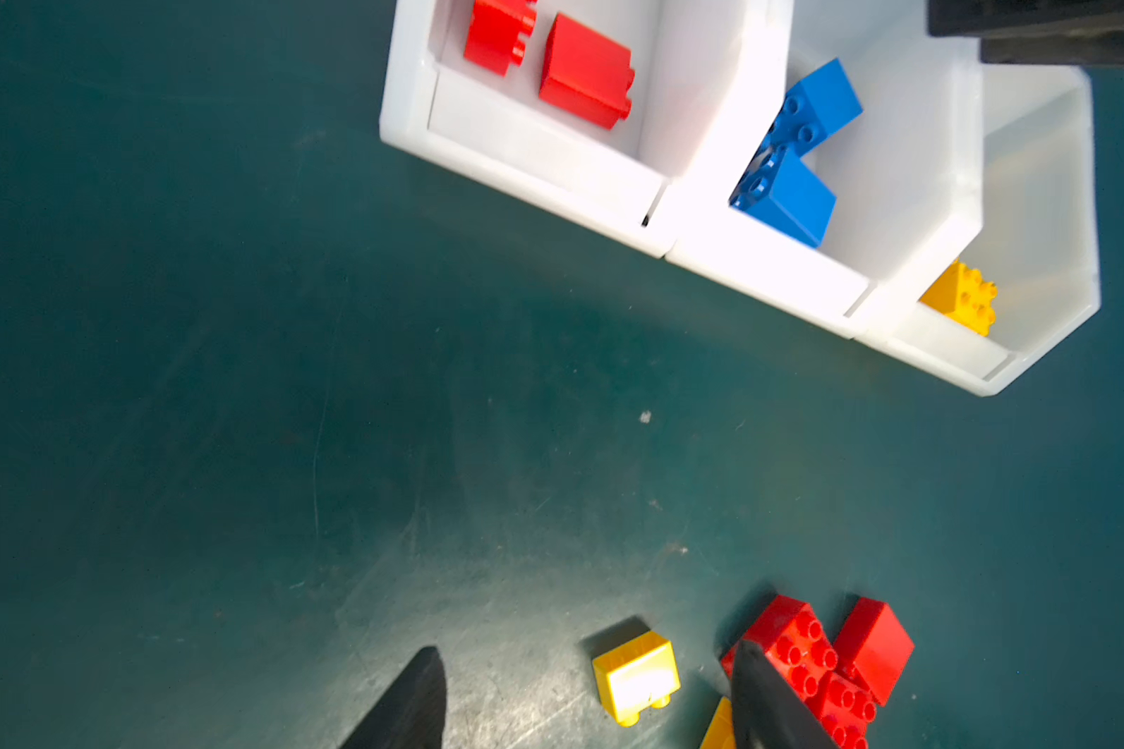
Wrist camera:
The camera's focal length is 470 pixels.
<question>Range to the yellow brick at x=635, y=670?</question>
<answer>Roughly 19.2cm.</answer>
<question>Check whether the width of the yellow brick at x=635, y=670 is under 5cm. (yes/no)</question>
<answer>yes</answer>
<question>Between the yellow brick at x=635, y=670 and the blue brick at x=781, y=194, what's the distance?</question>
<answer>Estimated: 20.8cm.</answer>
